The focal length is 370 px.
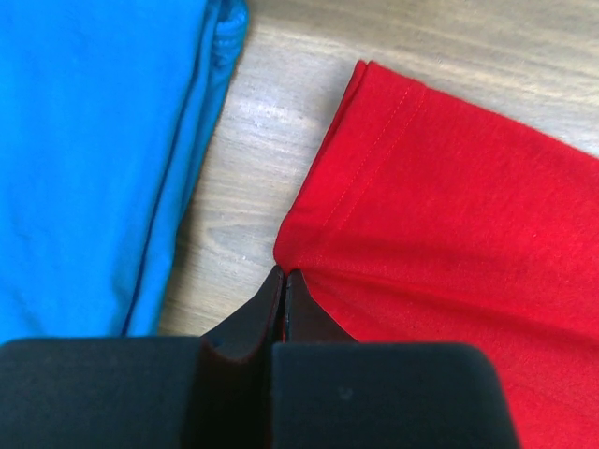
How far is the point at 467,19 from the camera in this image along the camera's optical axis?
0.450 ft

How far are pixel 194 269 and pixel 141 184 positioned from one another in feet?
0.168

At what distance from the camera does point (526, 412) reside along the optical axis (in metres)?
0.160

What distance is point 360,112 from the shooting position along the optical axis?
0.140 m

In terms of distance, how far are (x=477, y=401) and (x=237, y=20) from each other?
14.5cm

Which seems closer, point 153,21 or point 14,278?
point 153,21

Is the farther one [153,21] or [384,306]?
[384,306]

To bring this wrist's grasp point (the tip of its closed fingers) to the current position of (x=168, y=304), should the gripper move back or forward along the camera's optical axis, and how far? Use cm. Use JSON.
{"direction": "forward", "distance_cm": 3.3}

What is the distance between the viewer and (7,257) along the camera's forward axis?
6.01 inches

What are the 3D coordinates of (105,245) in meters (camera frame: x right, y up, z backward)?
(-0.079, -0.007, -0.146)

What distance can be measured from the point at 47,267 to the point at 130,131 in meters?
0.070

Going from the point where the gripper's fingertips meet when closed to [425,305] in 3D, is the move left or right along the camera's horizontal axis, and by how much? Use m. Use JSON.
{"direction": "right", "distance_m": 0.058}

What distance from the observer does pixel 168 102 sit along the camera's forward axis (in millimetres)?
135

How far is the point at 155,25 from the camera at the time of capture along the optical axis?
0.129m

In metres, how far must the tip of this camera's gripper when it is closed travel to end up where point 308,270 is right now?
0.010

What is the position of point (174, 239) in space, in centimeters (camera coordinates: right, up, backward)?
(-5.3, -0.5, -15.3)

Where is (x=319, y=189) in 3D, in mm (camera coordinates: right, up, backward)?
(7, 16, -146)

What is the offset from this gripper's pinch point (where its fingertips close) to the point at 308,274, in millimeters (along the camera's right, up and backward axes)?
(9, 0, -4)

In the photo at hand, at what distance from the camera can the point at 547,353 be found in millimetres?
150

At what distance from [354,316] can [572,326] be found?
8.9 cm

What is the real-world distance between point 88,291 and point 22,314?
0.111 ft

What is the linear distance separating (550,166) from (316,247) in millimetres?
95

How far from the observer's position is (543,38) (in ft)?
0.447

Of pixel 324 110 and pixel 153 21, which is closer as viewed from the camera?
pixel 153 21

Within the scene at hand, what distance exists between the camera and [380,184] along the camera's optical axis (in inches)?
5.68
